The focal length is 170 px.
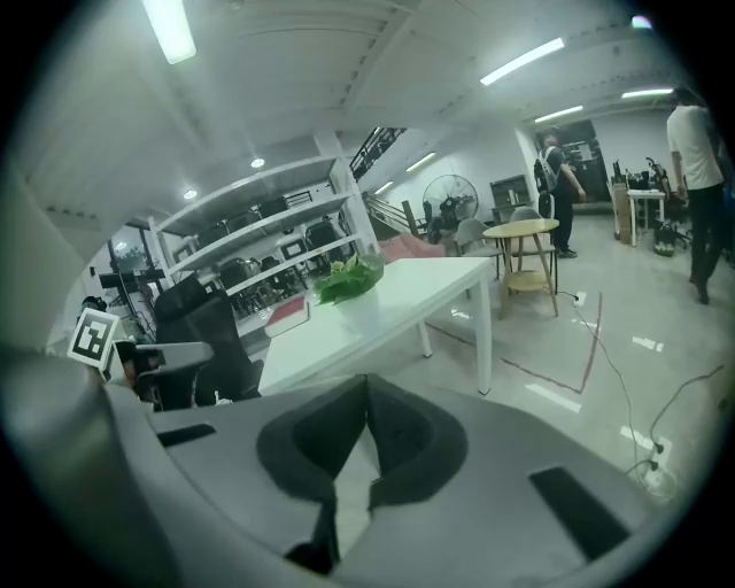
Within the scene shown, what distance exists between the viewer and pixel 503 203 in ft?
9.803

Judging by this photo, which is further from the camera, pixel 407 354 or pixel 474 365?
pixel 407 354

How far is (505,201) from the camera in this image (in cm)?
291.9

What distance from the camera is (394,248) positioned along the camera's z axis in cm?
214.0

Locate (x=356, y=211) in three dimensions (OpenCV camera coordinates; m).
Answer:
(-0.117, -0.932, 1.936)

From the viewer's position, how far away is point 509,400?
2.099 feet

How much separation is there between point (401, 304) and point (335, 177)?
2.038 metres

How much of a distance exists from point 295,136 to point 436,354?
9.978ft

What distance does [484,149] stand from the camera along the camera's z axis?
2751mm

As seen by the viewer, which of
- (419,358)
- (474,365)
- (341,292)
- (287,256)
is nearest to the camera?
(341,292)

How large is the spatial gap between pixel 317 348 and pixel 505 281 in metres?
1.453

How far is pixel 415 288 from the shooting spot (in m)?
0.529

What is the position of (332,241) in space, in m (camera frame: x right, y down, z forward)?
(-0.336, -0.485, 1.656)

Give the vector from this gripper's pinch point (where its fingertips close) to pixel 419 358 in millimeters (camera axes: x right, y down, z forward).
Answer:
(402, 453, 1098)

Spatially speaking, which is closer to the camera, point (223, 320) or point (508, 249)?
point (223, 320)

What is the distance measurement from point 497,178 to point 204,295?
4967 mm

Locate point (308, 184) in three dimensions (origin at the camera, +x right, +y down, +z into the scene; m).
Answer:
(-0.709, -1.299, 1.859)

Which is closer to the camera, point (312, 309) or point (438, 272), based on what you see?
point (438, 272)

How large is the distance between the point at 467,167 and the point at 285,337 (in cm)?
494.0

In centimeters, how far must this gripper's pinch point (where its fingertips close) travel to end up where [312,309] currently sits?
65.4

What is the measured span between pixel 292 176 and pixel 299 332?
5.520 ft

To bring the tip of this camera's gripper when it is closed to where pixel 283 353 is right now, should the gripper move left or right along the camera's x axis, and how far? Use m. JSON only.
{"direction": "left", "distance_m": 0.224}

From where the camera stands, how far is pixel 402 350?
53.46 inches

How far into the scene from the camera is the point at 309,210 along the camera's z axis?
1.504m

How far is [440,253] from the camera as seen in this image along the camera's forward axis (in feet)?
5.993

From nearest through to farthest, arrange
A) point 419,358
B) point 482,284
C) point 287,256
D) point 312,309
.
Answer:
point 482,284 → point 312,309 → point 419,358 → point 287,256

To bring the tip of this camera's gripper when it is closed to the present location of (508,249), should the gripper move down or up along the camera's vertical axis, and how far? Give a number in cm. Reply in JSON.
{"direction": "up", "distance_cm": 35.1}
